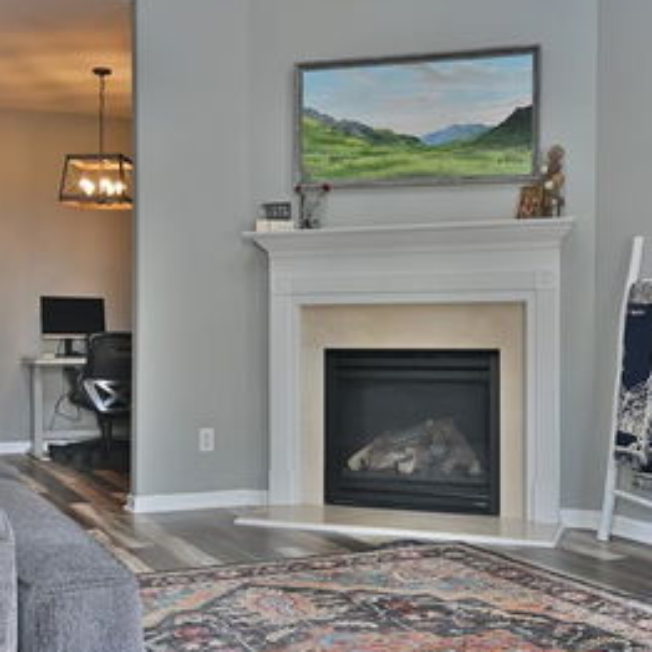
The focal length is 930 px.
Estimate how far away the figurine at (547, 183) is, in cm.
452.0
